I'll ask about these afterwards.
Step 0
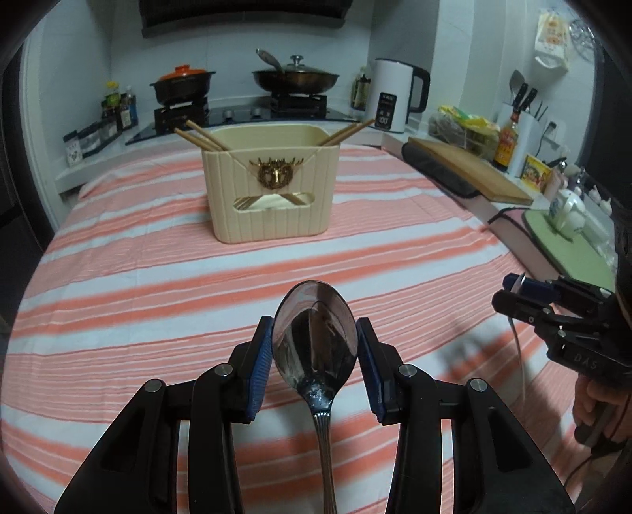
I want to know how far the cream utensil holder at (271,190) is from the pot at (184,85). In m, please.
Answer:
roughly 0.684 m
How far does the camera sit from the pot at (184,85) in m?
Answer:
roughly 0.556 m
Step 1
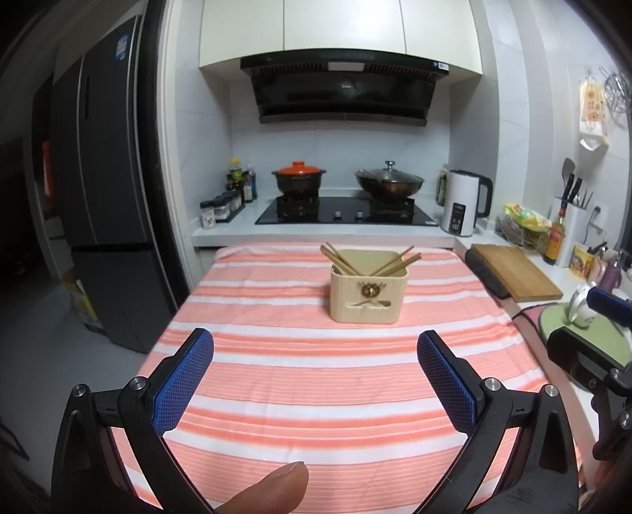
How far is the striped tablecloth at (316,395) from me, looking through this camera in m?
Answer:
roughly 0.367 m
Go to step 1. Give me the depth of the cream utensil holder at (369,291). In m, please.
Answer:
roughly 0.479 m
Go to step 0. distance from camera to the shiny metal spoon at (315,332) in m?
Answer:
roughly 0.098 m
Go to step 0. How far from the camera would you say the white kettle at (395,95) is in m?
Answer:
roughly 0.571 m
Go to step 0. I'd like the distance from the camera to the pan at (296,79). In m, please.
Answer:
roughly 0.623 m
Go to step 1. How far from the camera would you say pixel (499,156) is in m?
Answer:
roughly 0.722 m
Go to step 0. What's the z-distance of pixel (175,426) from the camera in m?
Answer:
roughly 0.061 m
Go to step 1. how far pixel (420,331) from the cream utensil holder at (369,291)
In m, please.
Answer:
roughly 0.155 m
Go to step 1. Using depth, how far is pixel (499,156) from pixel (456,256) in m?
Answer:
roughly 0.485 m
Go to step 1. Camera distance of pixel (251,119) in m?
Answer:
roughly 1.172 m
